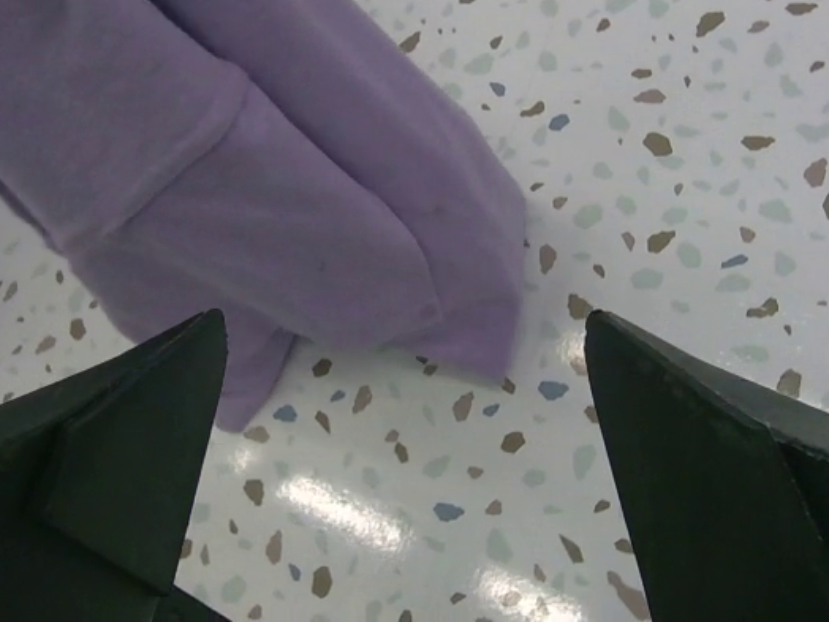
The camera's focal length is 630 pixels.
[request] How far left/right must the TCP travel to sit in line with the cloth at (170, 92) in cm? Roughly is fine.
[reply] left: 9 cm
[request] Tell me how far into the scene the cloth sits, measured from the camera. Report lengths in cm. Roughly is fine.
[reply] about 23 cm
